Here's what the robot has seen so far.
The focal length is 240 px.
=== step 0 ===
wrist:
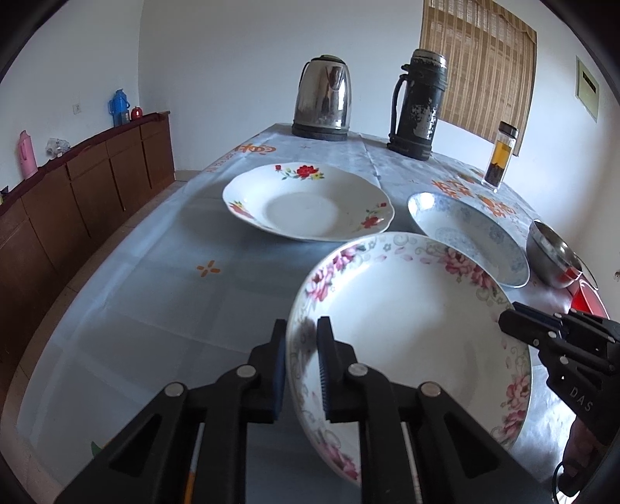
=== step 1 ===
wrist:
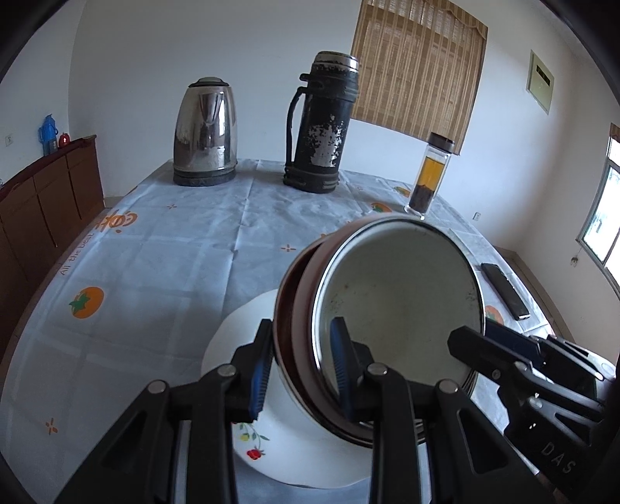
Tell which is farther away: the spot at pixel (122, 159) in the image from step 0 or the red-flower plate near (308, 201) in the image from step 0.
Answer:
The spot at pixel (122, 159) in the image from step 0.
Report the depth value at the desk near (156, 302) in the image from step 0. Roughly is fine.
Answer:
About 15cm.
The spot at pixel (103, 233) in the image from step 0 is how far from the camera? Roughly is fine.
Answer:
About 136cm.
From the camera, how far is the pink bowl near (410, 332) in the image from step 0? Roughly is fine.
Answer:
About 14cm.
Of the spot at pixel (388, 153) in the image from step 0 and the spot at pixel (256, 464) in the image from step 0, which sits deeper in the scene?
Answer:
The spot at pixel (388, 153) in the image from step 0.
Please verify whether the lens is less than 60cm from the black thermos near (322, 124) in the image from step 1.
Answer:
Yes.
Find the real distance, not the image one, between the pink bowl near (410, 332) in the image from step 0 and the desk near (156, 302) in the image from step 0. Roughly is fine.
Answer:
About 19cm.
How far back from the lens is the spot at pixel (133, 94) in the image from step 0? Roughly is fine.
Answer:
About 146cm.
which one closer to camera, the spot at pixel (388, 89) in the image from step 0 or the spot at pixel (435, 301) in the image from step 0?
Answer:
The spot at pixel (435, 301) in the image from step 0.
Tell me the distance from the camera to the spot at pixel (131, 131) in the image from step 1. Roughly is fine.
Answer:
About 137cm.
